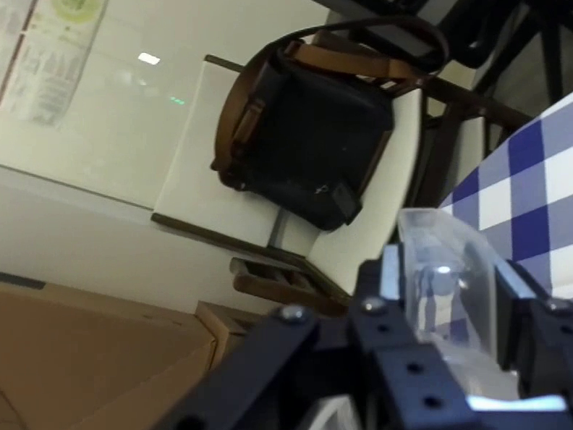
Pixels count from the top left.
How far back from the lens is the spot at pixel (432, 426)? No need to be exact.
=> 0.08 m
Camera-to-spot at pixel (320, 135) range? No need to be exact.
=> 1.21 m
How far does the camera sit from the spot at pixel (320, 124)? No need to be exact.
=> 1.20 m
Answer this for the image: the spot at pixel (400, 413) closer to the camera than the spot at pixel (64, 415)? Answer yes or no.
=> Yes
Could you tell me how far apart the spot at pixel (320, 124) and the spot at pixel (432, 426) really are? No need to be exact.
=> 1.15 m
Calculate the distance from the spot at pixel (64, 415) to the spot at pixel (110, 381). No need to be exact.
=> 0.10 m
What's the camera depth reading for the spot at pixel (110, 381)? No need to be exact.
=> 0.96 m
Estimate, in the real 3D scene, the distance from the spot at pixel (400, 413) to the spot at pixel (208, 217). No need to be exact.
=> 1.28 m
